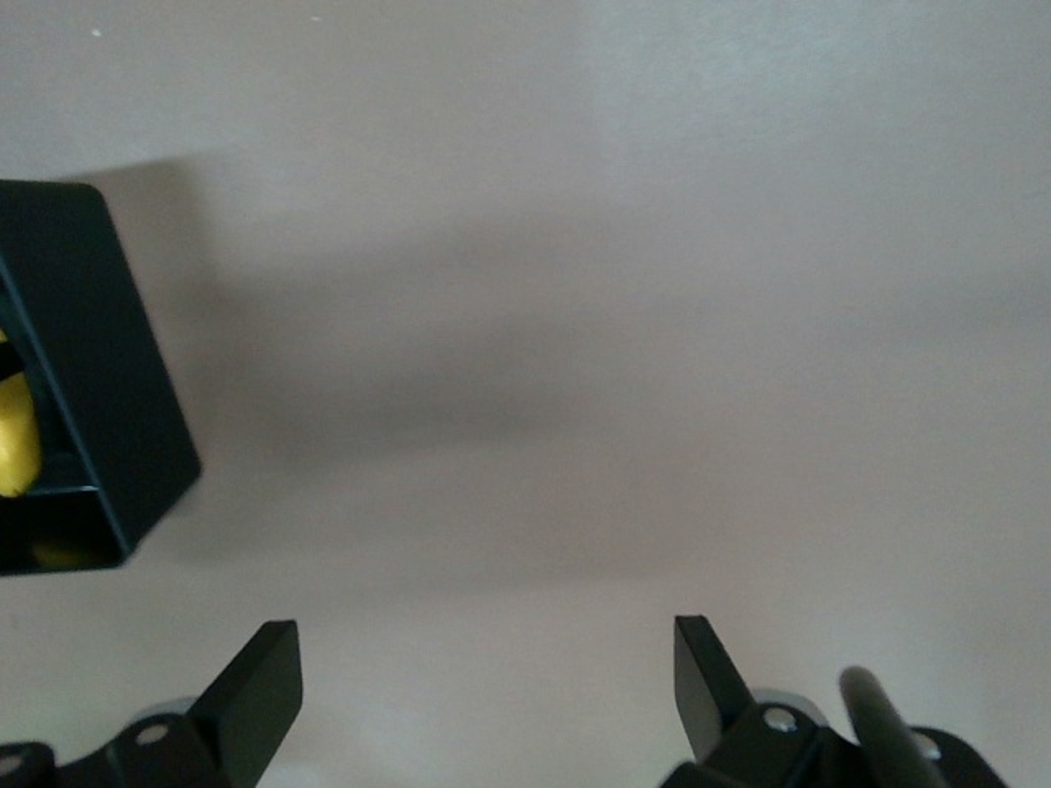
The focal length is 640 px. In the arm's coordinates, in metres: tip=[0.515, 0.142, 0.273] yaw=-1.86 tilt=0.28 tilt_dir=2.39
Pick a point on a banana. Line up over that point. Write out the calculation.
Banana: at (20, 435)
Where the gripper would land: (561, 339)
Error right in the picture ≈ -0.357 m
Error up in the picture ≈ -0.057 m
Picture right, in the arm's axes = (cos(yaw), sin(yaw)) = (cos(-1.86), sin(-1.86)) = (-0.285, -0.958)
Picture up, in the arm's axes = (-sin(yaw), cos(yaw)) = (0.958, -0.285)
Move = error right × picture right + error up × picture up = -0.357 × (-0.285, -0.958) + (-0.057) × (0.958, -0.285) = (0.047, 0.358) m
Target = tip + move = (0.515, 0.142) + (0.047, 0.358) = (0.562, 0.500) m
Length of the move = √(0.047² + 0.358²) = 0.361 m
Lined up before the move (within 0.02 m)? 0.361 ≥ 0.02, so no
